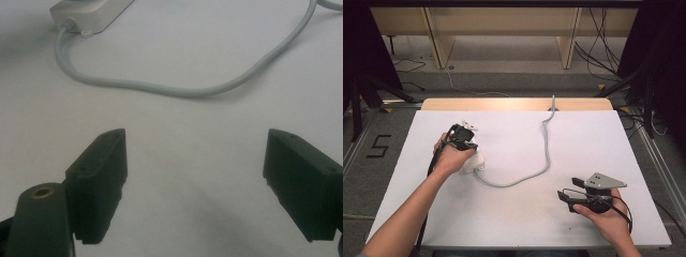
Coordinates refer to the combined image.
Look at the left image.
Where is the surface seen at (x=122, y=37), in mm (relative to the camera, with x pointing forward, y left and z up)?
(291, 61, 115)

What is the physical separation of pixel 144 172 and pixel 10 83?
0.618 feet

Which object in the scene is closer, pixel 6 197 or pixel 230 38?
pixel 6 197

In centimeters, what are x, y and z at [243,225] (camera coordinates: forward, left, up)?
(13.6, -4.3, -5.7)

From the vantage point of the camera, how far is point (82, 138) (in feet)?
0.62

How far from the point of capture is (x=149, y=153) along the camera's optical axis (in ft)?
0.57

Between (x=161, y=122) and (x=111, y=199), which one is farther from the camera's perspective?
(x=161, y=122)

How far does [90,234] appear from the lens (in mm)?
70

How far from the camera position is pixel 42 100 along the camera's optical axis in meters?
0.23

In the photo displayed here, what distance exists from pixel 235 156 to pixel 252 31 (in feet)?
0.59

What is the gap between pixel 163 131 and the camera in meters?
0.19

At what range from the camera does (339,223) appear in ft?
0.22

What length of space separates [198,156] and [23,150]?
0.14 metres

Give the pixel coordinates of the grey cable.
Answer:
(190, 92)

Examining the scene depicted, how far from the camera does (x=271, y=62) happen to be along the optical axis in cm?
23.3

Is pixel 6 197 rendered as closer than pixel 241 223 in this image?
No

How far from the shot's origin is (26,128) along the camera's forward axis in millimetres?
204

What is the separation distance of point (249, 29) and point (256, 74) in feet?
0.28
